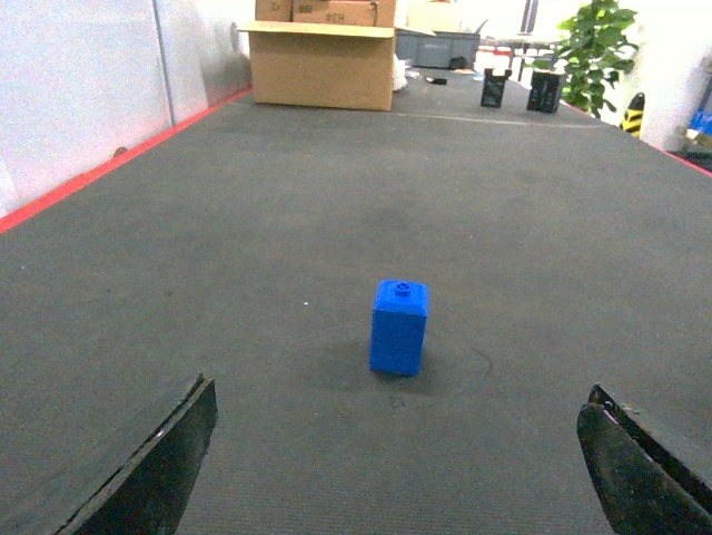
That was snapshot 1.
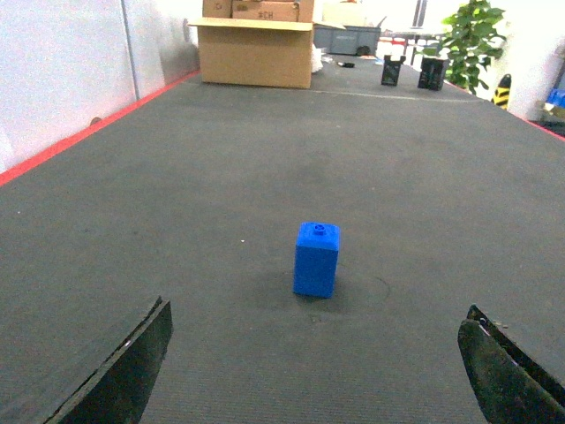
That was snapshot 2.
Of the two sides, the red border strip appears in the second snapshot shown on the left.
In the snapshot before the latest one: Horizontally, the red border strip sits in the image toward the left.
